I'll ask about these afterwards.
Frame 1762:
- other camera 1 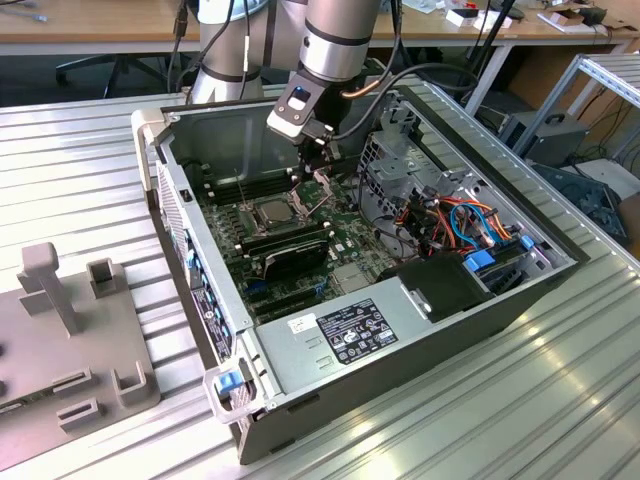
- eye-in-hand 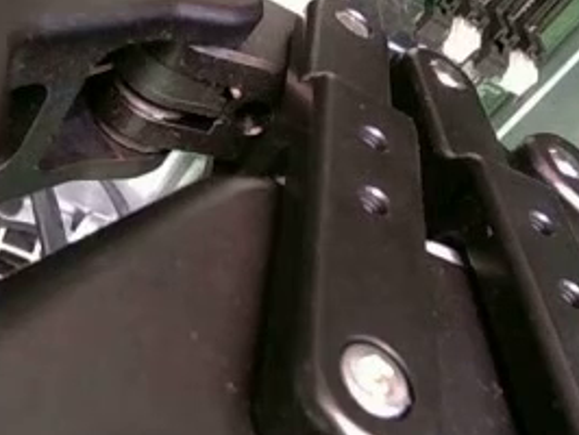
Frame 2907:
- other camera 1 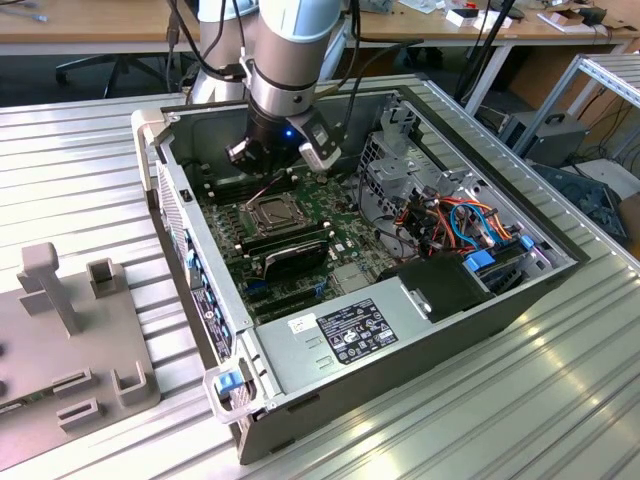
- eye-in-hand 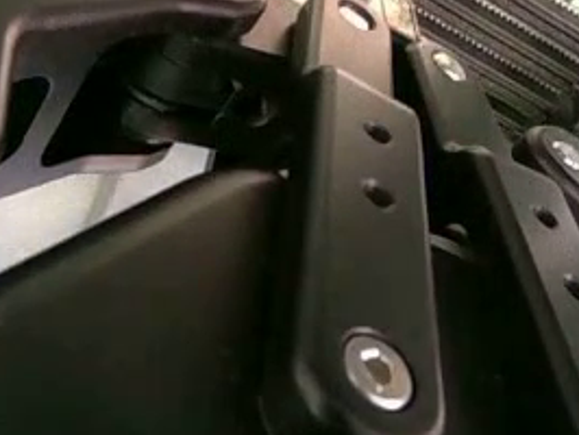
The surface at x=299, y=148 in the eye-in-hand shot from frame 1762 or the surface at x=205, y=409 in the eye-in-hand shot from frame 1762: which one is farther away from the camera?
surface at x=299, y=148 in the eye-in-hand shot from frame 1762
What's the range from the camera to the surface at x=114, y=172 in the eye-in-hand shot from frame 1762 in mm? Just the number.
117
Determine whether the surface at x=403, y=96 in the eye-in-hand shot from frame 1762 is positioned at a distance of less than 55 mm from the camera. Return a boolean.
False
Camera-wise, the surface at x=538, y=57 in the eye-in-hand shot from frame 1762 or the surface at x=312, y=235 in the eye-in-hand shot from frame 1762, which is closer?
surface at x=312, y=235 in the eye-in-hand shot from frame 1762
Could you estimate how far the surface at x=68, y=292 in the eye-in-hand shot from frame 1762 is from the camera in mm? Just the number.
71
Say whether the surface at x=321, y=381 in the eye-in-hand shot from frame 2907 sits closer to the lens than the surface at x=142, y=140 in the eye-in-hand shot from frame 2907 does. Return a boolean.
True
